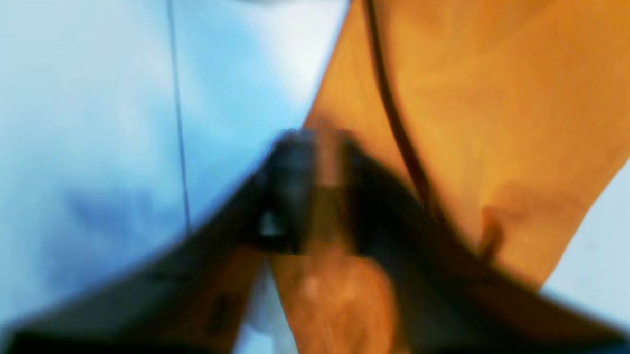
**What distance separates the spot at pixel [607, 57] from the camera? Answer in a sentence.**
Its depth is about 13.5 cm.

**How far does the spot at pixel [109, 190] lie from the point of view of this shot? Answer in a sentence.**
It's 14.7 cm away.

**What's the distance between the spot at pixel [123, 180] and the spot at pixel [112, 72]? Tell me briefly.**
Around 5.2 cm.

